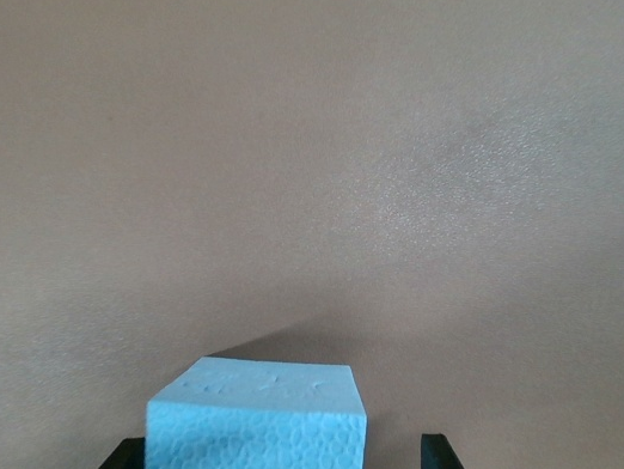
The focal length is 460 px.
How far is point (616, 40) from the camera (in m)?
0.18
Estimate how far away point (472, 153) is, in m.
0.18
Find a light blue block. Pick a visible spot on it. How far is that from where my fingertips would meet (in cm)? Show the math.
Where the fingertips would meet: pixel (285, 444), depth ≈ 16.4 cm
Light blue block: pixel (256, 442), depth ≈ 12.1 cm
Forward = object depth - fingertip depth = 12.1 - 16.4 = -4.3 cm
Right of the fingertips ≈ -0.5 cm
Down from the fingertips ≈ -1.6 cm
Distance = √(forward² + right² + down²) = √((-4.3)² + (-0.5)² + (-1.6)²) = 4.6 cm
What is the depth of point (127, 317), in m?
0.18
